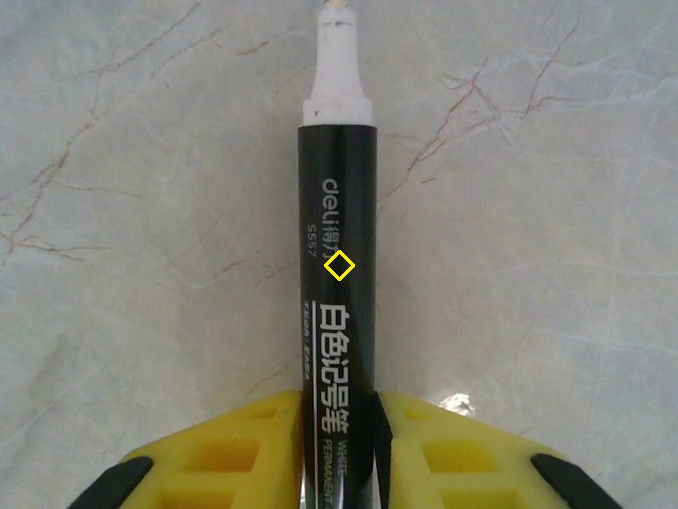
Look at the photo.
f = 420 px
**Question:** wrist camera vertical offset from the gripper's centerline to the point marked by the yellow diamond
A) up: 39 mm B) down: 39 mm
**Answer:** A

